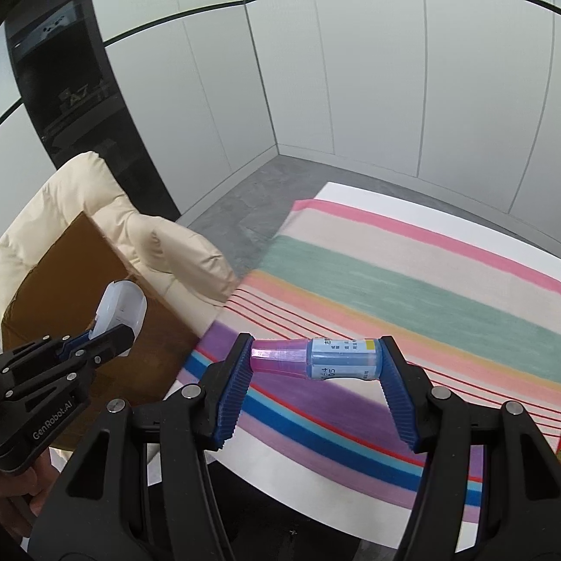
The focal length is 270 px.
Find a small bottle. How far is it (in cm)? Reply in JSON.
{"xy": [315, 359], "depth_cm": 9.9}
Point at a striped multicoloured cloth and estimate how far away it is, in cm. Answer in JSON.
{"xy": [485, 322], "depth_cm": 32.3}
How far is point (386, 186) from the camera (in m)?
1.25
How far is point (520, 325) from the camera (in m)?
0.31
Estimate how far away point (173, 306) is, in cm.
47.2
